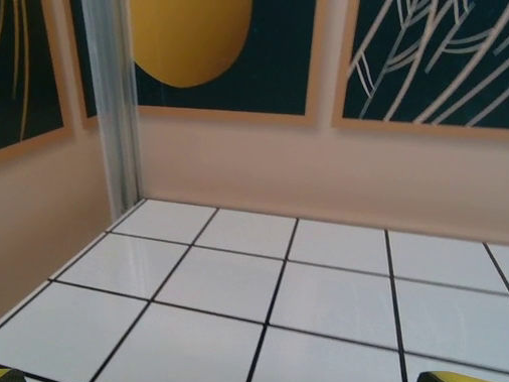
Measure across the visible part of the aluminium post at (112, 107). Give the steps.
Real size ≈ 5.1 cm
Edges: (97, 110), (136, 105)
Size in the image = sqrt((136 - 97)^2 + (110 - 105)^2) = 39 px
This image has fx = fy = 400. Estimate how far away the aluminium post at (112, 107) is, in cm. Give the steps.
Distance from the camera = focal length * real size / size in the image = 400 * 5.1 / 39 = 52.3 cm
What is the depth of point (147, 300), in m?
0.343
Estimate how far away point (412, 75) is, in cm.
40.9
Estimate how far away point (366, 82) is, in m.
0.425
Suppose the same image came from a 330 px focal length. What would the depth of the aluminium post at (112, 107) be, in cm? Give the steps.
Distance from the camera = focal length * real size / size in the image = 330 * 5.1 / 39 = 43.2 cm
